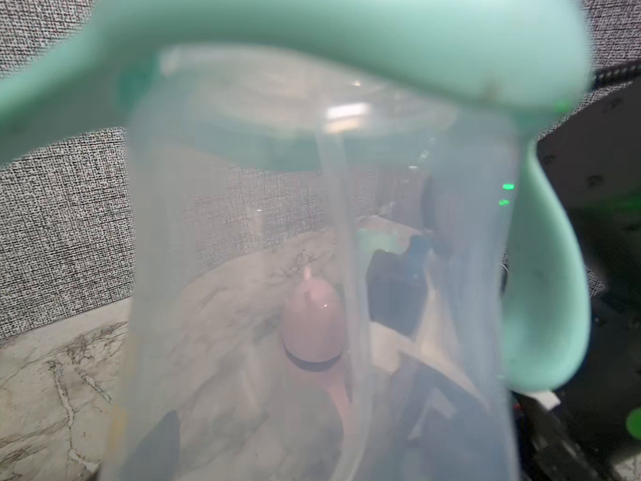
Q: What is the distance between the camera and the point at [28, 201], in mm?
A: 424 mm
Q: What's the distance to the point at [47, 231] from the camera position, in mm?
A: 447 mm
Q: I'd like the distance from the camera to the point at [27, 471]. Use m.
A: 0.283 m
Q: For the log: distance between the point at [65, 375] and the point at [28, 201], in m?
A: 0.244 m
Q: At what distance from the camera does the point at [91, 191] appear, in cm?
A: 47.1 cm
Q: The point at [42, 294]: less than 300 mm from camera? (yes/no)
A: no
